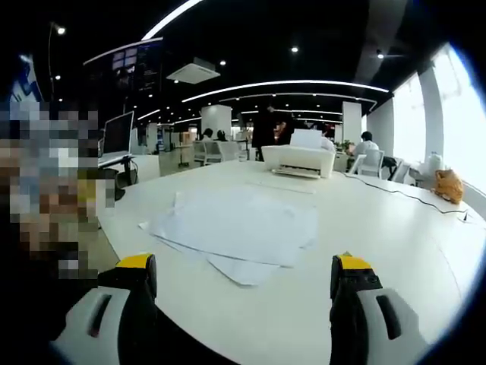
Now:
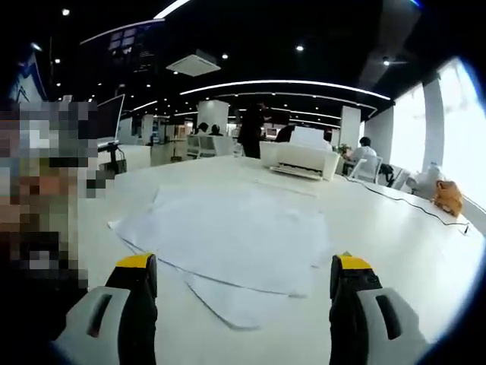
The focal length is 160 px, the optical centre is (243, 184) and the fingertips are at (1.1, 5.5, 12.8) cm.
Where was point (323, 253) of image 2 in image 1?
[311, 238]
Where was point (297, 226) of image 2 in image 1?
[293, 220]
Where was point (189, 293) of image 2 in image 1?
[208, 265]
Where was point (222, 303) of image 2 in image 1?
[232, 270]
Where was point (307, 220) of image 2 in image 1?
[302, 215]
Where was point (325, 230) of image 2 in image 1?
[316, 221]
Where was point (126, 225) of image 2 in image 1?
[154, 225]
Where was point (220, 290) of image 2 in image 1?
[231, 262]
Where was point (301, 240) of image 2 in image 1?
[294, 229]
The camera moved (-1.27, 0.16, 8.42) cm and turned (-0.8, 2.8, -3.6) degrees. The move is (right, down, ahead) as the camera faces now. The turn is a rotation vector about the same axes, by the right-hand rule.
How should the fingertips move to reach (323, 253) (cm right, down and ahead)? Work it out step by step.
Same point in image 1: (311, 238)
Lens distortion: too large to triangulate
Depth by eye: about 21.9 cm
Right of the camera: about 12.9 cm
Down from the camera: about 11.2 cm
From the fingertips = (right, down, depth) - fingertips = (12.9, 11.2, 21.9) - (1.1, 5.5, 12.8) = (11.8, 5.7, 9.1) cm
If I closed now, would that point be between the fingertips? no
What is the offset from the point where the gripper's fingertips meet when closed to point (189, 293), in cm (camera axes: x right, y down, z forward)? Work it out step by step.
Same point in image 1: (208, 265)
Lens distortion: too large to triangulate
Depth by eye: about 14.1 cm
Right of the camera: about -6.0 cm
Down from the camera: about 12.1 cm
From the fingertips = (right, down, depth) - fingertips = (-6.0, 12.1, 14.1) - (1.1, 5.5, 12.8) = (-7.1, 6.6, 1.3) cm
If I closed now, would that point be between the fingertips? no
